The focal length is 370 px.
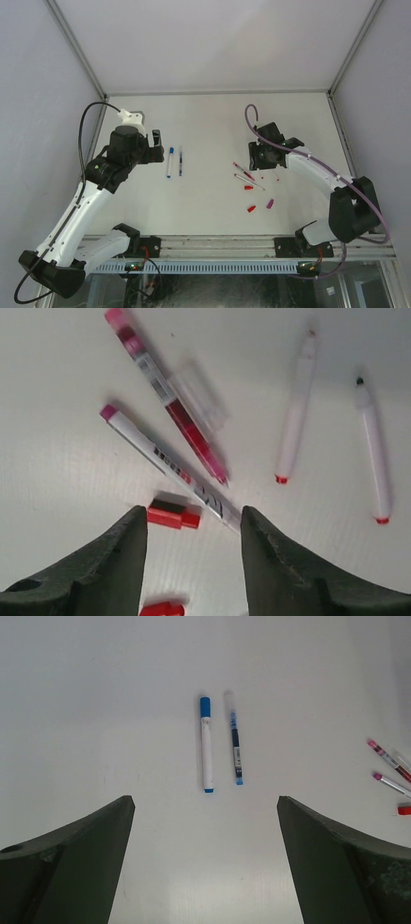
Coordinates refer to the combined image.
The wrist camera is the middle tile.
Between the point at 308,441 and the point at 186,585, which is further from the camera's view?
the point at 186,585

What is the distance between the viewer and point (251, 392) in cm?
20.4

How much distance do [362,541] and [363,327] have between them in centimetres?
12.5

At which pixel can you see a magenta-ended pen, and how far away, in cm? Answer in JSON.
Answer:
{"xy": [167, 465], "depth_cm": 22.0}

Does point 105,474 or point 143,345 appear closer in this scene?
point 143,345

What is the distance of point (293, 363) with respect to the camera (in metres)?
0.196

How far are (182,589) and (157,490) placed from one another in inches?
3.16

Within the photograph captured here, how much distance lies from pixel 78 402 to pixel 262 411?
11.2cm

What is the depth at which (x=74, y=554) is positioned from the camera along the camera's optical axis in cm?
9.5

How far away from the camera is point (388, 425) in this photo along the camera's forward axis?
7.82 inches

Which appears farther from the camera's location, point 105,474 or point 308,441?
point 105,474

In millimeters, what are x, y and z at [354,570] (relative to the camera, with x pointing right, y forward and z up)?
(96, 235, -70)

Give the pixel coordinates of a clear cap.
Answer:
(199, 394)

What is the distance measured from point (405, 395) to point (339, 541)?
94 millimetres

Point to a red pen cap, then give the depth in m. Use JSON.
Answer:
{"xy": [173, 514], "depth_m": 0.229}

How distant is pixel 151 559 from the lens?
0.846ft

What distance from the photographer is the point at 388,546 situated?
0.737 ft

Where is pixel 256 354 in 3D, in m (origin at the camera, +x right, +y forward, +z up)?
(0.027, 0.197, 0.057)

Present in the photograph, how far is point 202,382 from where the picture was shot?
0.206 m

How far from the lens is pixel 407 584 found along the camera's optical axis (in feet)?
0.762
